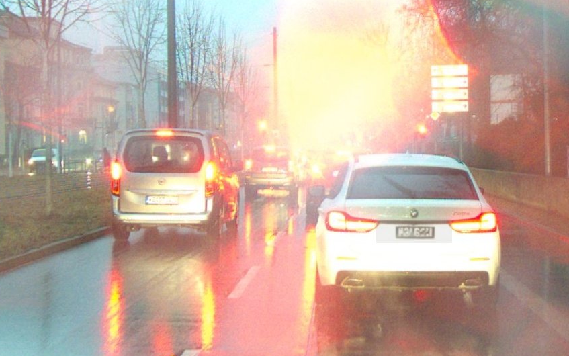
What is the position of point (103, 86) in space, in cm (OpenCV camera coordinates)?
(-285, -138, 1747)

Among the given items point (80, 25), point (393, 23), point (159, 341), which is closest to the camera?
point (159, 341)

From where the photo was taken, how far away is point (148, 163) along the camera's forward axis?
1753 centimetres

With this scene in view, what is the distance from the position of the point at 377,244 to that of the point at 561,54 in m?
16.2

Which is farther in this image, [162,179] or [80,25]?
[80,25]

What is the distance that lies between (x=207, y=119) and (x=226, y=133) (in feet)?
1.24

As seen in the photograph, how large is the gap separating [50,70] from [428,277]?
13.4m

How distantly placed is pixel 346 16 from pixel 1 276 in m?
41.0

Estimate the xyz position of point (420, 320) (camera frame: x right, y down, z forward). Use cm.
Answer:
(124, 124, 984)

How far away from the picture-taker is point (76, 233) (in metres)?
17.5

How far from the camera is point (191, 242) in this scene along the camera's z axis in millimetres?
17477

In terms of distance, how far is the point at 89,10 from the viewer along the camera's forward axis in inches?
839

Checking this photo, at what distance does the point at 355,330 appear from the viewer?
9866 millimetres

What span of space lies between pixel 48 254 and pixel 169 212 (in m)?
1.95

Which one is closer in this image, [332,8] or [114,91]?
[114,91]

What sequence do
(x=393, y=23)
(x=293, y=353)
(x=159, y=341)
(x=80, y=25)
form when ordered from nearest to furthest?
(x=293, y=353)
(x=159, y=341)
(x=80, y=25)
(x=393, y=23)

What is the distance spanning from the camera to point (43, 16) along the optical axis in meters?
21.4

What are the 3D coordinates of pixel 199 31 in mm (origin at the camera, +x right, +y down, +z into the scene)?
(-3217, -5328, 41491)

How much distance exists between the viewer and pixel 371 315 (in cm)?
988

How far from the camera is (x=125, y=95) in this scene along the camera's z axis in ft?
57.3

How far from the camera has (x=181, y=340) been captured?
1744 cm

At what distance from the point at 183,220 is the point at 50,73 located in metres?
5.71

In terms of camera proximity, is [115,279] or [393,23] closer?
[115,279]
